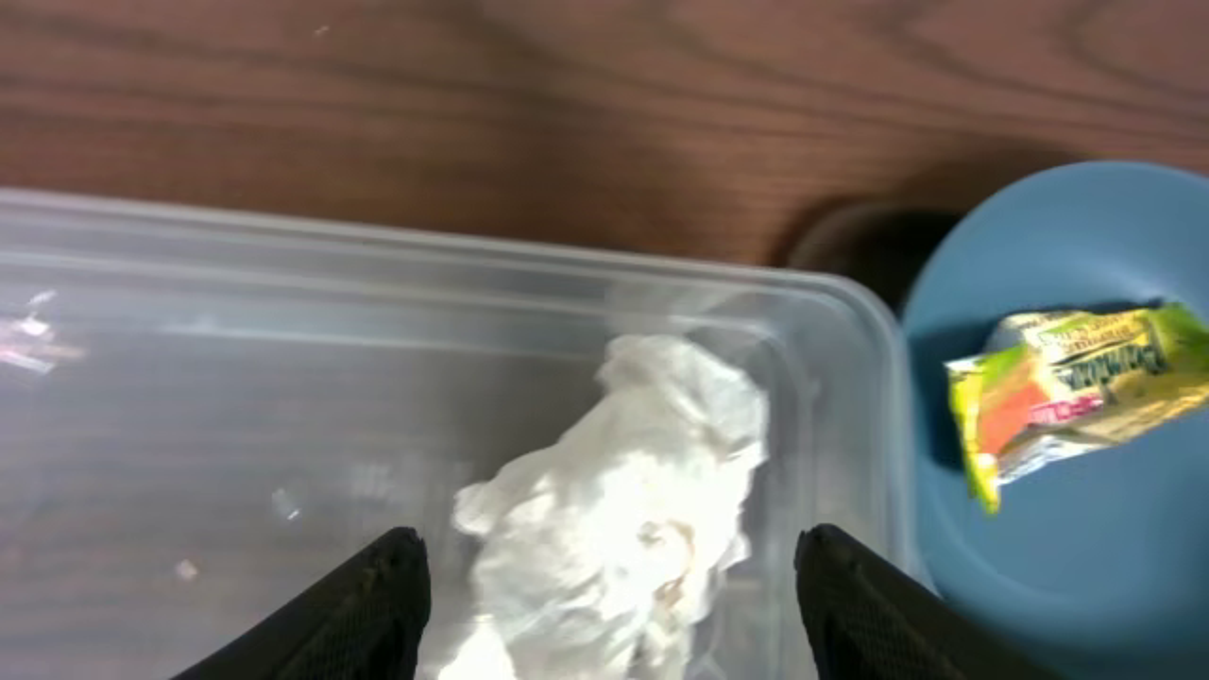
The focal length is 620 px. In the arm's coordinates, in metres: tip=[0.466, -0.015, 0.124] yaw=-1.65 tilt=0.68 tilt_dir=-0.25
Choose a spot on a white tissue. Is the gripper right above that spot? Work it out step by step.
White tissue: at (601, 518)
Where the gripper would land: (567, 523)
Offset right in the image ≈ 0.010 m
Offset up in the image ≈ 0.002 m
Image right, in the arm's axes = (cos(yaw), sin(yaw)) = (cos(-1.65), sin(-1.65)) = (-0.079, -0.997)
Image up, in the arm's axes = (-sin(yaw), cos(yaw)) = (0.997, -0.079)
Move = offset right × image right + offset up × image up = 0.010 × (-0.079, -0.997) + 0.002 × (0.997, -0.079) = (0.001, -0.010) m
New position = tip + move = (0.466, -0.015) + (0.001, -0.010) = (0.467, -0.025) m
Distance to move = √(0.001² + (-0.010)²) = 0.010 m
Lined up (within 0.02 m)? 0.010 < 0.02, so yes
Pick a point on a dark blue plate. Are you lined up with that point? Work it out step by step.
Dark blue plate: at (1077, 573)
Where the gripper would land: (567, 523)
Offset right in the image ≈ 0.204 m
Offset up in the image ≈ -0.022 m
Image right, in the arm's axes = (cos(yaw), sin(yaw)) = (cos(-1.65), sin(-1.65)) = (-0.079, -0.997)
Image up, in the arm's axes = (-sin(yaw), cos(yaw)) = (0.997, -0.079)
Move = offset right × image right + offset up × image up = 0.204 × (-0.079, -0.997) + (-0.022) × (0.997, -0.079) = (-0.038, -0.202) m
New position = tip + move = (0.466, -0.015) + (-0.038, -0.202) = (0.428, -0.217) m
Distance to move = √((-0.038)² + (-0.202)²) = 0.206 m
Lined up (within 0.02 m)? 0.206 ≥ 0.02, so no
